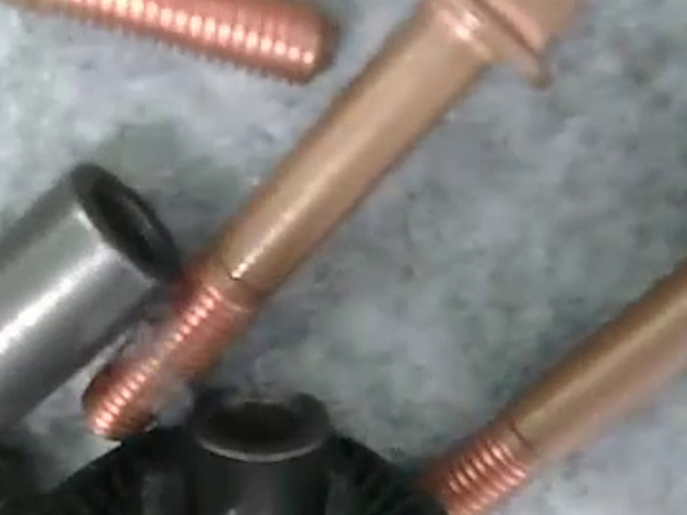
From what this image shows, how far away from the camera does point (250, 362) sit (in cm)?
11.5

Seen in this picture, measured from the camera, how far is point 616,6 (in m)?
0.102

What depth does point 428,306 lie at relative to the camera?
114 millimetres

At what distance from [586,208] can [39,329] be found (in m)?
0.067

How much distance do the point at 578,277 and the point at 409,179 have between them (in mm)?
26

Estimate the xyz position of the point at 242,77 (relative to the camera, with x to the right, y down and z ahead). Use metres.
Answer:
(-0.012, -0.021, 0.102)

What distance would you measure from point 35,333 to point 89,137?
0.025 meters

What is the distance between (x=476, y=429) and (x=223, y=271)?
4.4 centimetres

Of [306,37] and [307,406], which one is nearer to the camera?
[306,37]

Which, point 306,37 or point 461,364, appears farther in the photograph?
point 461,364

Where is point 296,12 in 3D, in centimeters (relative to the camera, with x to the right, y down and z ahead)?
(-0.5, -2.6, 9.3)

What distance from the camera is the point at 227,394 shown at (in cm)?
11.6

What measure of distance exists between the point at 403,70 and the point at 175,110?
0.094ft

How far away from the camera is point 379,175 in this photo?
97 mm

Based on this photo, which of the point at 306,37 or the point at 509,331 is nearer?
the point at 306,37

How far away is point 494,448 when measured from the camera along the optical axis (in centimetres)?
11.3

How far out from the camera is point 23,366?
0.097 m

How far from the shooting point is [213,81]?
0.334 feet

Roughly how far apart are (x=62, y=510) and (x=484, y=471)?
5.4cm

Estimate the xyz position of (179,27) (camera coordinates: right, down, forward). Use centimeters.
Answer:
(-1.7, -2.4, 9.2)

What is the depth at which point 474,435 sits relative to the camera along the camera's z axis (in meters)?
0.116
